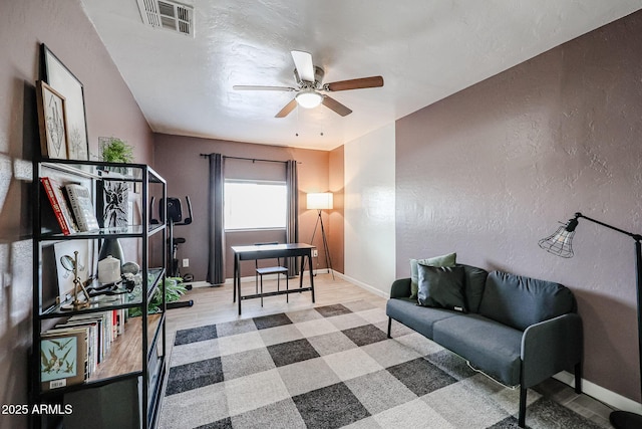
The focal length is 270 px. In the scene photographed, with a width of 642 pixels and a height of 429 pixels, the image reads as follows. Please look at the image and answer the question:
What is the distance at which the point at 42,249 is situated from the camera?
130cm

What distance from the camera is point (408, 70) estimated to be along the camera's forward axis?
2.50 metres

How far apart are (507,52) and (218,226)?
173 inches

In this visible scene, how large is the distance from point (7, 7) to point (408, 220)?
144 inches

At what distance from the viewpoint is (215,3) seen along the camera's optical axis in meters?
1.69

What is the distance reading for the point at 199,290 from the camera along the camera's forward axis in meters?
4.40

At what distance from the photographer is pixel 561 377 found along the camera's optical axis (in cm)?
208

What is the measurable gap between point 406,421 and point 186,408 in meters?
1.43

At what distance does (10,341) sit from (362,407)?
185 centimetres

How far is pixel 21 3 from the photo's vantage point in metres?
1.13

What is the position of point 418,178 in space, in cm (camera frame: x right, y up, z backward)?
(128, 47, -348)

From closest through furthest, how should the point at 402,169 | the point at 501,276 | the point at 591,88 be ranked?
the point at 591,88
the point at 501,276
the point at 402,169

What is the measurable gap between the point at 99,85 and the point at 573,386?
13.8 feet

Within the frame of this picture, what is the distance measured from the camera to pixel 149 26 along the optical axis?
1.90 metres

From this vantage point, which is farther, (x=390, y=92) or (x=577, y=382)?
(x=390, y=92)

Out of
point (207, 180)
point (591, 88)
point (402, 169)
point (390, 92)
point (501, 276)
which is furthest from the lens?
point (207, 180)

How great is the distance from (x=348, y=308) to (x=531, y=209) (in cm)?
232

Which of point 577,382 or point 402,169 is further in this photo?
point 402,169

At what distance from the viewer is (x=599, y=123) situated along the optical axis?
1.89 m

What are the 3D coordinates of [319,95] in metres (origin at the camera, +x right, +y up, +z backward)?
(-0.01, 1.07, -2.42)

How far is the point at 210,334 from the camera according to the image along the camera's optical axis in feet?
9.31

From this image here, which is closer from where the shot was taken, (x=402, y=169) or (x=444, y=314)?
(x=444, y=314)

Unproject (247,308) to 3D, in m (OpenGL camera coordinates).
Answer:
(-0.99, -1.26, -3.58)
